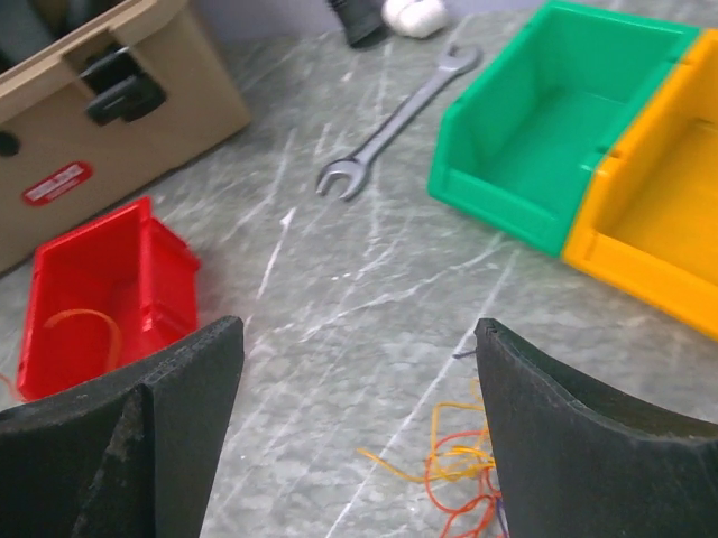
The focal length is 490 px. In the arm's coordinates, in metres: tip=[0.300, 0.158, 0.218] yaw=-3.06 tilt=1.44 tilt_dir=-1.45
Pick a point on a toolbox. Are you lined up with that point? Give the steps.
Toolbox: at (61, 98)
Spot straight below the gripper: (469, 459)
Offset right in the image: about -0.313 m
Offset up in the image: about 0.296 m
Image right, in the arm's axes = (cos(yaw), sin(yaw)) = (cos(-3.06), sin(-3.06)) = (-0.997, -0.082)
Image up, in the arm's axes = (-sin(yaw), cos(yaw)) = (0.082, -0.997)
Move = offset right * image right + offset up * image up = -0.313 * (-0.997, -0.082) + 0.296 * (0.082, -0.997) = (0.336, -0.269) m
New position = tip + move = (0.300, 0.158) + (0.336, -0.269) = (0.636, -0.111) m
Length of the move = sqrt(0.336^2 + (-0.269)^2) = 0.430 m
Lined up (within 0.02 m)? 0.430 >= 0.02, so no
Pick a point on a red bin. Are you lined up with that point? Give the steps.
Red bin: at (113, 269)
Spot straight below the gripper: (469, 459)
Offset right in the image: about -0.322 m
Offset up in the image: about 0.186 m
Image right, in the arm's axes = (cos(yaw), sin(yaw)) = (cos(-3.06), sin(-3.06)) = (-0.997, -0.082)
Image up, in the arm's axes = (-sin(yaw), cos(yaw)) = (0.082, -0.997)
Move = offset right * image right + offset up * image up = -0.322 * (-0.997, -0.082) + 0.186 * (0.082, -0.997) = (0.336, -0.159) m
New position = tip + move = (0.300, 0.158) + (0.336, -0.159) = (0.636, -0.001) m
Length of the move = sqrt(0.336^2 + (-0.159)^2) = 0.372 m
Lined up (within 0.02 m)? 0.372 >= 0.02, so no
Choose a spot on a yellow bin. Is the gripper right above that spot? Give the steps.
Yellow bin: at (708, 226)
Spot straight below the gripper: (469, 459)
Offset right in the image: about 0.184 m
Offset up in the image: about 0.143 m
Image right, in the arm's axes = (cos(yaw), sin(yaw)) = (cos(-3.06), sin(-3.06)) = (-0.997, -0.082)
Image up, in the arm's axes = (-sin(yaw), cos(yaw)) = (0.082, -0.997)
Move = offset right * image right + offset up * image up = 0.184 * (-0.997, -0.082) + 0.143 * (0.082, -0.997) = (-0.172, -0.158) m
New position = tip + move = (0.300, 0.158) + (-0.172, -0.158) = (0.128, 0.000) m
Length of the move = sqrt((-0.172)^2 + (-0.158)^2) = 0.234 m
Lined up (within 0.02 m)? 0.234 >= 0.02, so no
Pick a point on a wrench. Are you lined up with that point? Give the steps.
Wrench: at (457, 62)
Spot straight below the gripper: (469, 459)
Offset right in the image: about 0.028 m, after correcting for the viewing angle (in raw pixels, the point is left of the landing spot)
Offset up in the image: about 0.383 m
Image right, in the arm's axes = (cos(yaw), sin(yaw)) = (cos(-3.06), sin(-3.06)) = (-0.997, -0.082)
Image up, in the arm's axes = (-sin(yaw), cos(yaw)) = (0.082, -0.997)
Move = offset right * image right + offset up * image up = 0.028 * (-0.997, -0.082) + 0.383 * (0.082, -0.997) = (0.003, -0.384) m
New position = tip + move = (0.300, 0.158) + (0.003, -0.384) = (0.303, -0.226) m
Length of the move = sqrt(0.003^2 + (-0.384)^2) = 0.384 m
Lined up (within 0.02 m)? 0.384 >= 0.02, so no
